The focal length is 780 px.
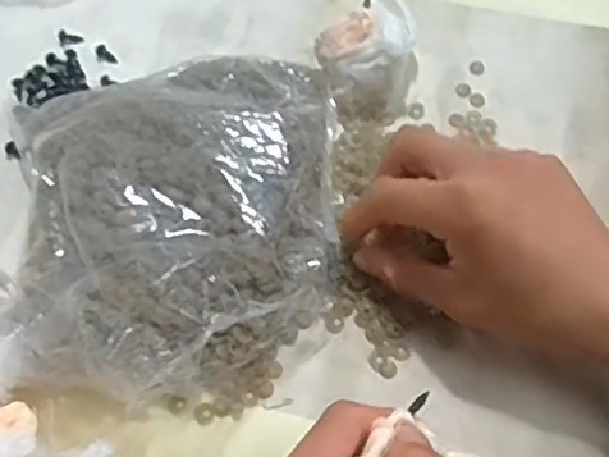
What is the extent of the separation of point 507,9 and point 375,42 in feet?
0.324

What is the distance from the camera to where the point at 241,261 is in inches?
14.85

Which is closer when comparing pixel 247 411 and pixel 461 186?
pixel 461 186

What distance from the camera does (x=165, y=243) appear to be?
1.243ft

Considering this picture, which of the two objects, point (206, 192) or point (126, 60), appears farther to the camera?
point (126, 60)

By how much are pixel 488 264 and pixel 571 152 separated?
0.425 feet

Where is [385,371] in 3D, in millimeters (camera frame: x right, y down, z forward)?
(39, 69, 375)

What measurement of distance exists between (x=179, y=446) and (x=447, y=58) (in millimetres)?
260

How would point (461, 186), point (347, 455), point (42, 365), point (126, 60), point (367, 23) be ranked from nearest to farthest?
point (347, 455) → point (461, 186) → point (42, 365) → point (367, 23) → point (126, 60)

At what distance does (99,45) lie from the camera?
485 mm

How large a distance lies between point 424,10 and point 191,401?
0.265 metres

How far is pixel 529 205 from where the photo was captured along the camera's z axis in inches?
12.58

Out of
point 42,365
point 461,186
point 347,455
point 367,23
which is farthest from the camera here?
point 367,23

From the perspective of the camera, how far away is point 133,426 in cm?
37.5

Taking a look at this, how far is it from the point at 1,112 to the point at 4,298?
5.50 inches

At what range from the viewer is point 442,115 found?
1.420 ft

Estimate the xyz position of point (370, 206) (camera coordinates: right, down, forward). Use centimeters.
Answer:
(3.0, -1.0, 34.9)

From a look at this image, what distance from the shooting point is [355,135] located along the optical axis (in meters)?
0.435

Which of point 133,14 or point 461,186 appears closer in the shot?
point 461,186

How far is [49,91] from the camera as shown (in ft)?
1.551

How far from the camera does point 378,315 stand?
38.4 centimetres

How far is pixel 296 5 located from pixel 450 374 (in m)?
0.245

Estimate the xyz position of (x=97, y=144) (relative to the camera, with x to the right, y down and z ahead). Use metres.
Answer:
(-0.106, -0.043, 0.404)
